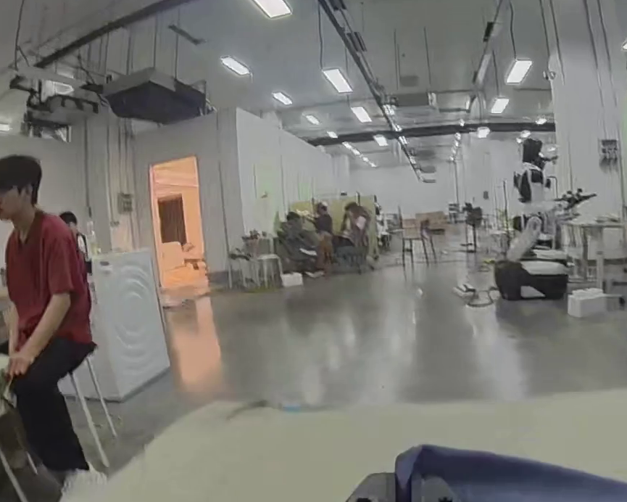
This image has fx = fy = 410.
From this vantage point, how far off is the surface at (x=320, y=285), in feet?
19.2 feet
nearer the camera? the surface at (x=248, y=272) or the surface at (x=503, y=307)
The surface at (x=503, y=307)
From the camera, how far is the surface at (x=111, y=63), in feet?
22.3 feet
